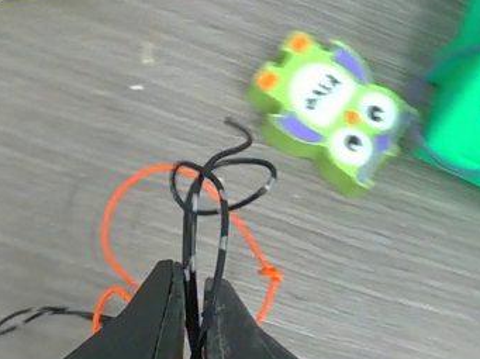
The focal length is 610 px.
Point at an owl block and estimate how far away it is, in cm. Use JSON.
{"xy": [335, 123], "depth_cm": 26.8}
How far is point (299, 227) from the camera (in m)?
0.274
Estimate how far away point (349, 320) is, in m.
0.269
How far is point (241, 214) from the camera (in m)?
0.270
